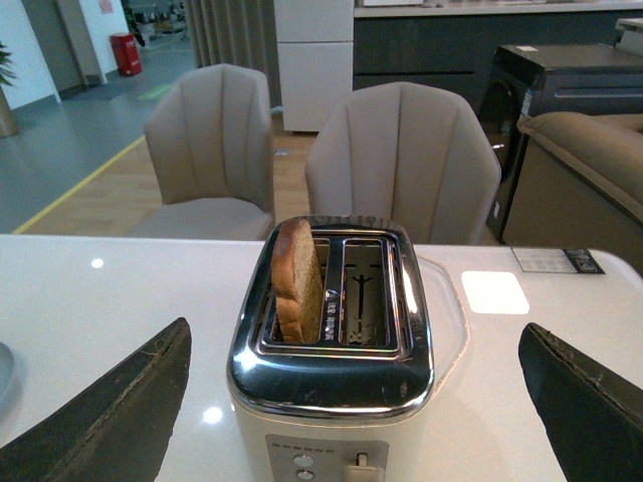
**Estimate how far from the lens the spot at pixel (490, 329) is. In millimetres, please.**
568 mm.

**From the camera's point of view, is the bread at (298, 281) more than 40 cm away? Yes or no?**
No.

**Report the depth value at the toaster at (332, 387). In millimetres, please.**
267 mm.

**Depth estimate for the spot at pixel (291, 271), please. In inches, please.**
12.8 in.

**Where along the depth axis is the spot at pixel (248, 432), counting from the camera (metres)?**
0.282 m.

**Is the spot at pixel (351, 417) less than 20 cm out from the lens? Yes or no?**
No.

